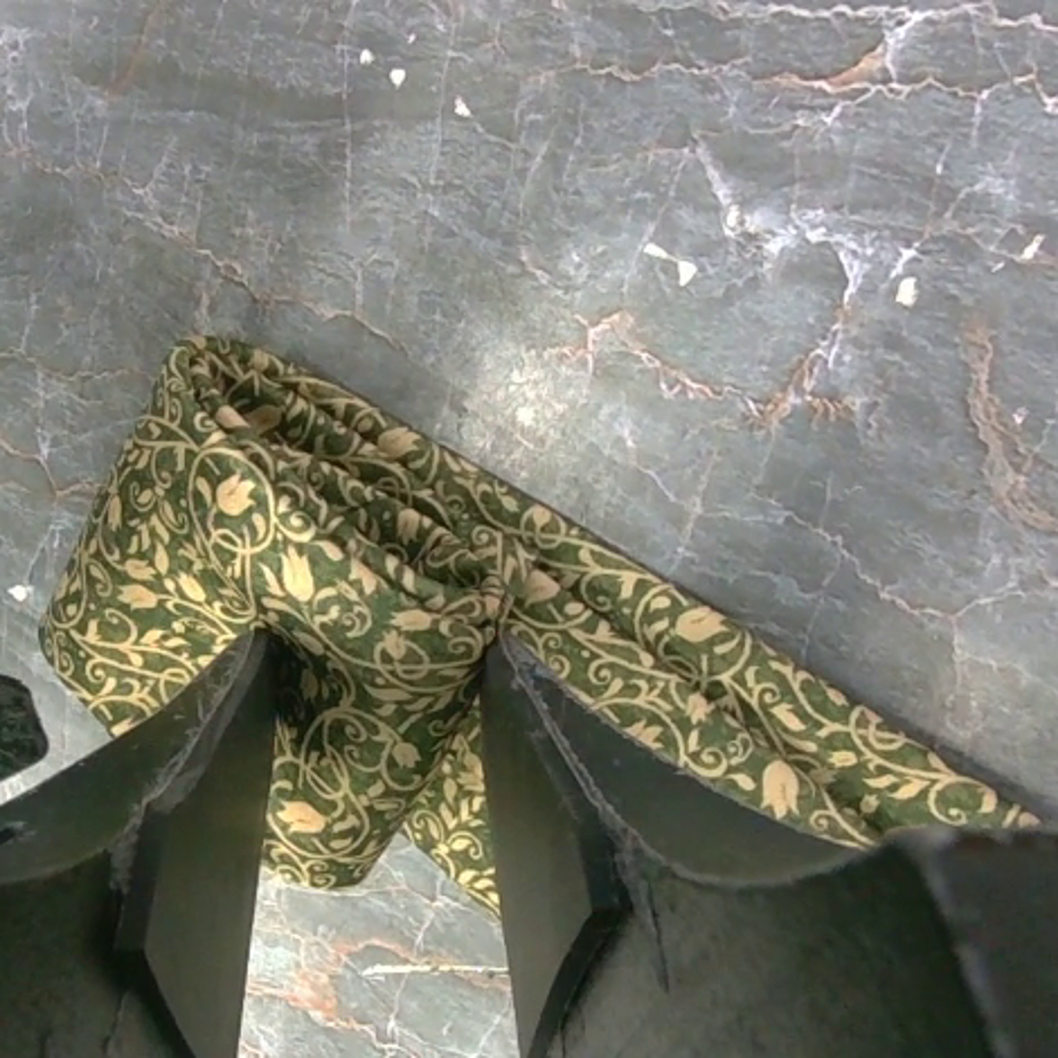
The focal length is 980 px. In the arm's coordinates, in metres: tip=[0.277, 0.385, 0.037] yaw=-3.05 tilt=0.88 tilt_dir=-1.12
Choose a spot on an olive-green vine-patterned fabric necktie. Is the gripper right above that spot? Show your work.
Olive-green vine-patterned fabric necktie: pixel (289, 518)
Where the gripper would land: (376, 652)
Error right in the image: about -0.006 m
Error up in the image: about 0.021 m
Image right, in the arm's axes = (cos(yaw), sin(yaw)) = (cos(-3.05), sin(-3.05)) = (-0.996, -0.091)
Image up, in the arm's axes = (-sin(yaw), cos(yaw)) = (0.091, -0.996)
Move = error right * image right + error up * image up = -0.006 * (-0.996, -0.091) + 0.021 * (0.091, -0.996) = (0.008, -0.020) m
Target = tip + move = (0.277, 0.385) + (0.008, -0.020) = (0.285, 0.365) m
Length of the move = sqrt(0.008^2 + (-0.020)^2) = 0.022 m
Lined up (within 0.02 m)? 0.022 >= 0.02, so no
